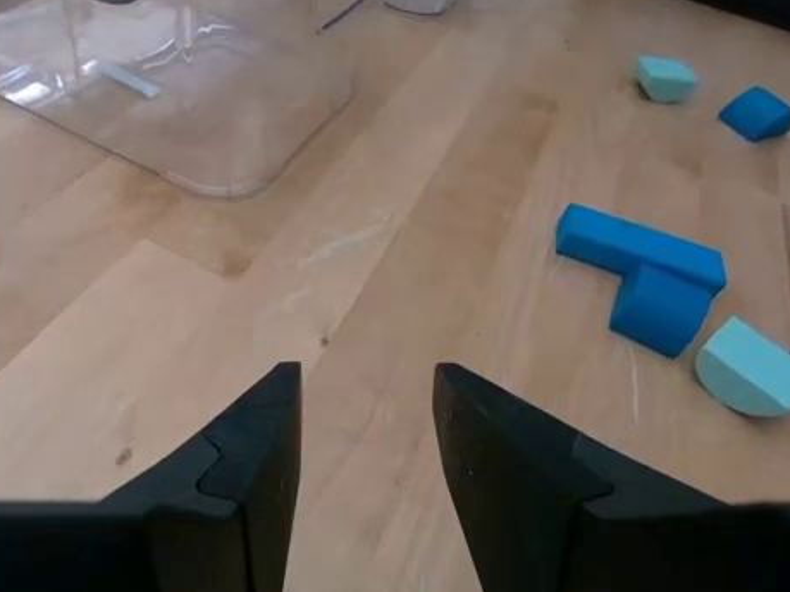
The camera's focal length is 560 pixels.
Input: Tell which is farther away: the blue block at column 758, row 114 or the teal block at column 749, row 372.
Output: the blue block
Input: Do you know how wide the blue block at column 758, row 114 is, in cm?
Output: approx. 3.8 cm
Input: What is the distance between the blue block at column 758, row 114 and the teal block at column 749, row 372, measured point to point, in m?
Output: approx. 0.242 m
